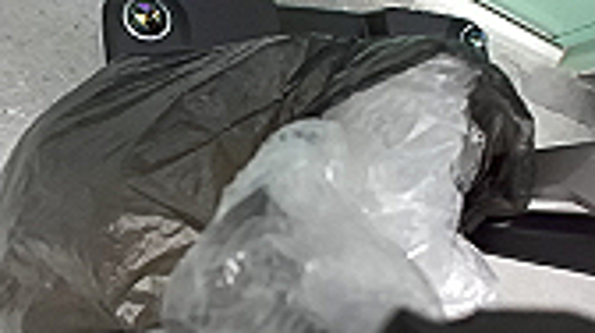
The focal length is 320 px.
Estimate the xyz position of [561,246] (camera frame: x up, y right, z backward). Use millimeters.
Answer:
(-52, 173, -210)

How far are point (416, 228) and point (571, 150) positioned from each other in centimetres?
16.3

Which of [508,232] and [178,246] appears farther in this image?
[508,232]

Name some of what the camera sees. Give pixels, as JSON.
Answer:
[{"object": "dark trash bag", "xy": [154, 168]}]

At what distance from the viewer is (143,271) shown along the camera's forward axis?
0.14 meters

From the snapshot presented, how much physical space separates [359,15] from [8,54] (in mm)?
663

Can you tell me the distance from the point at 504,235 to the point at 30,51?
80.8 centimetres

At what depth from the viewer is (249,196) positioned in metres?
0.13

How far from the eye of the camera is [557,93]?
113.6 cm

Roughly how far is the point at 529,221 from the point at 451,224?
0.13m

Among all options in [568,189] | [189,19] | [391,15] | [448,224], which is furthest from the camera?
[391,15]

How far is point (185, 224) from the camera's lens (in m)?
0.14

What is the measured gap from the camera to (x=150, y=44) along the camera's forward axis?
0.41 metres

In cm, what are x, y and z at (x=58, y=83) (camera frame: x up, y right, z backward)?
(16.1, -46.1, -61.9)

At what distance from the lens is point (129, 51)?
404mm

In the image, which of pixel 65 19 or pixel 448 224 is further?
pixel 65 19

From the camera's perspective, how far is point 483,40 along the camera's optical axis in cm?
62.2

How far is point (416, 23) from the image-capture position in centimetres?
58.3
